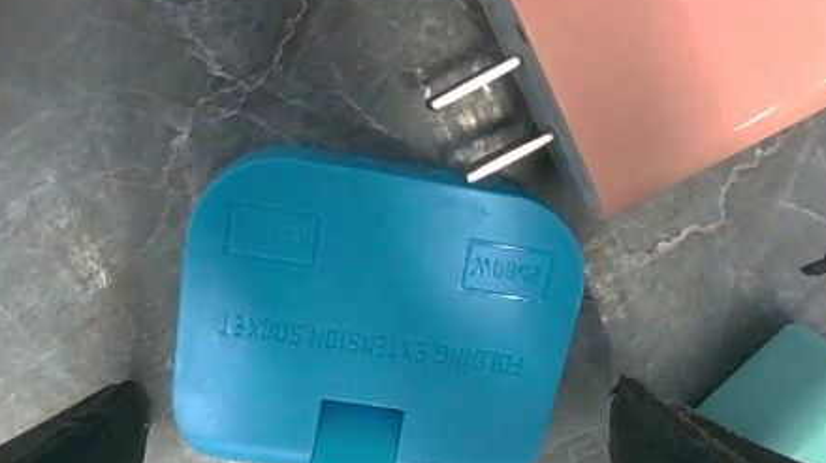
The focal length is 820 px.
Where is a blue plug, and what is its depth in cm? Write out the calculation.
Location: (381, 303)
Edge pixels: (179, 327), (555, 391)
Apparent size = sqrt((555 - 179)^2 + (391 - 327)^2) = 381 px
Actual size: about 6.4 cm
Depth = focal length * actual size / apparent size = 820 * 6.4 / 381 = 13.8 cm
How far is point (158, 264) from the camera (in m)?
0.145
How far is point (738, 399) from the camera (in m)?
0.149
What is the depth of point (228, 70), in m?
0.134
